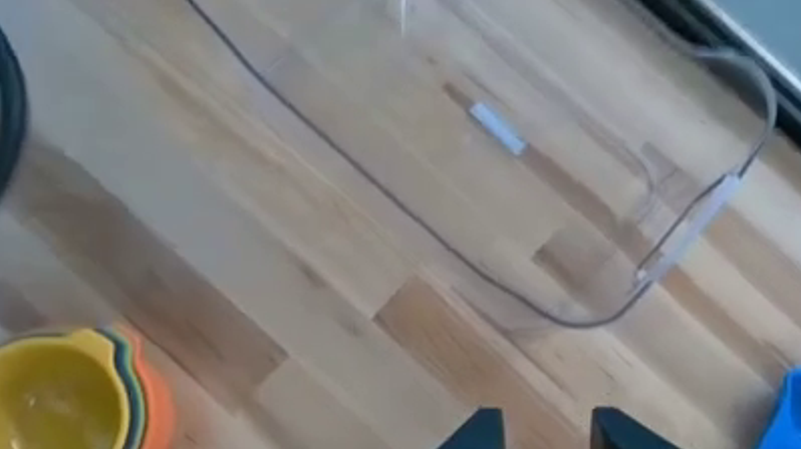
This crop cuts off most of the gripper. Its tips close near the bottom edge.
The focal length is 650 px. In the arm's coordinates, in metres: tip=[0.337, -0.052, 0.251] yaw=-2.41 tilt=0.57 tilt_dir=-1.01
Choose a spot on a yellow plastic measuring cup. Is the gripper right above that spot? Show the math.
Yellow plastic measuring cup: at (37, 401)
Spot straight below the gripper: (460, 447)
Offset right in the picture ≈ -0.196 m
Offset up in the picture ≈ 0.018 m
Picture right, in the arm's axes = (cos(yaw), sin(yaw)) = (cos(-2.41), sin(-2.41)) = (-0.744, -0.668)
Picture up, in the arm's axes = (-sin(yaw), cos(yaw)) = (0.668, -0.744)
Move = offset right × picture right + offset up × picture up = -0.196 × (-0.744, -0.668) + 0.018 × (0.668, -0.744) = (0.158, 0.118) m
New position = tip + move = (0.337, -0.052) + (0.158, 0.118) = (0.495, 0.066) m
Distance to move = √(0.158² + 0.118²) = 0.197 m
Lined up (within 0.02 m)? 0.197 ≥ 0.02, so no
